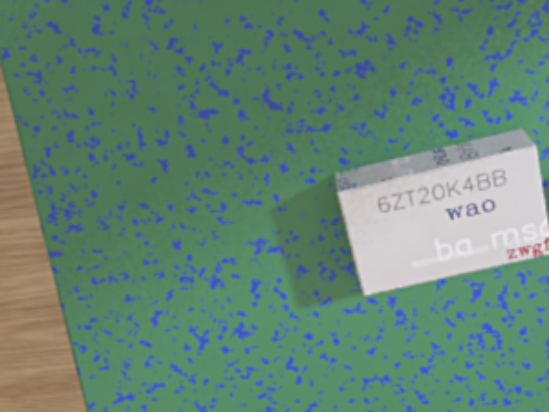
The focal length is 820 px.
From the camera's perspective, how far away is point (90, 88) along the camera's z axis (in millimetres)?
311

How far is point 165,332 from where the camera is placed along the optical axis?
1.145 ft

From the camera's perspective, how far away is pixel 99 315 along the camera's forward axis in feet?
1.139

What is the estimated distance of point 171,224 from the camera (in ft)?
1.084

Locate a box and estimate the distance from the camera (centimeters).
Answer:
[445,211], 30.0 centimeters

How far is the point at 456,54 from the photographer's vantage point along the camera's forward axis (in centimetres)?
30.1

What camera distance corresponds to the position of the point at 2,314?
1.101 metres

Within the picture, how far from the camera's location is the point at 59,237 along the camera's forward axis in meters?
0.334
